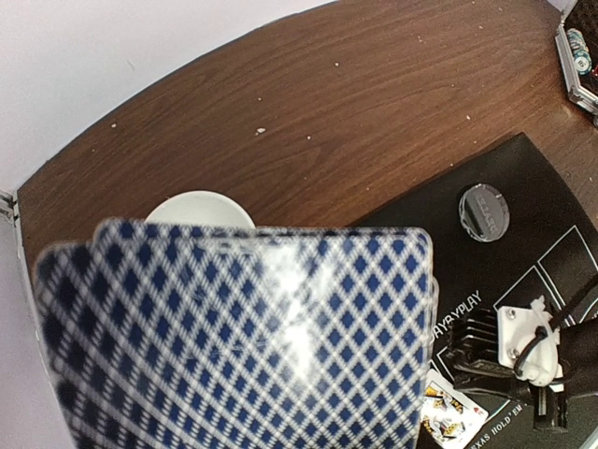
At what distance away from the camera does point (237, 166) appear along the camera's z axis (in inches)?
12.77

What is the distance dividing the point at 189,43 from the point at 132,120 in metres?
0.132

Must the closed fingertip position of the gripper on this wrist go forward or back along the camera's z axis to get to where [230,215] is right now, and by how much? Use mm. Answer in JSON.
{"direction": "forward", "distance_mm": 166}

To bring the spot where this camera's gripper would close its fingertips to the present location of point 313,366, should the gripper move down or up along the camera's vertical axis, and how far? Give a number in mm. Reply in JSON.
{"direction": "up", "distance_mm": 29}

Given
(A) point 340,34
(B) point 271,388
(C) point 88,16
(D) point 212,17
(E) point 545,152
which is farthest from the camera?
(A) point 340,34

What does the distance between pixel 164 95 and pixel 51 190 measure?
0.206 m

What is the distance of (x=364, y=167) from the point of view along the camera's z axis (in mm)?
318

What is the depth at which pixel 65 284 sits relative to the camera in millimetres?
42

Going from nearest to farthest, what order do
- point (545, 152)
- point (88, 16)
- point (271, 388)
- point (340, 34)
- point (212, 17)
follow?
point (271, 388)
point (88, 16)
point (545, 152)
point (212, 17)
point (340, 34)

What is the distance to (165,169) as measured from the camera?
328mm

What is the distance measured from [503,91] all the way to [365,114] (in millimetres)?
215

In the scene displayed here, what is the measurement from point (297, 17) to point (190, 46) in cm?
16.5

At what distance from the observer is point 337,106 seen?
0.343 m

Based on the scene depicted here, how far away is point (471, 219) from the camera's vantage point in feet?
0.943

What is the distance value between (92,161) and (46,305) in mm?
394

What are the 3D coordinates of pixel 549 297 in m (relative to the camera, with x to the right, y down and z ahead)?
(0.261, 0.070, 0.266)

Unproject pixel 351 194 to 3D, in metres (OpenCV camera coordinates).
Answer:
(0.044, -0.039, 0.311)

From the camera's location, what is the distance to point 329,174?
31.8cm

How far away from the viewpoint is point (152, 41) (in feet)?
1.070

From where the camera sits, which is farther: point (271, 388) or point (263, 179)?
point (263, 179)

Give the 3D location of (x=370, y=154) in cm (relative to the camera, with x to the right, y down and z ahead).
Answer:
(6.6, -8.3, 32.3)

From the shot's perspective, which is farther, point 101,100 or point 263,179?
point 101,100

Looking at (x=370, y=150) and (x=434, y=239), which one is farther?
(x=370, y=150)

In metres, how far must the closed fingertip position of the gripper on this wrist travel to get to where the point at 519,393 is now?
0.175

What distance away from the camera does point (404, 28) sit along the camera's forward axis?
0.386 m

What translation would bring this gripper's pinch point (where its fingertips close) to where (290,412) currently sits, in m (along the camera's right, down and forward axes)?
(-0.004, -0.020, -0.042)

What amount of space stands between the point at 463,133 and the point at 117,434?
39.4cm
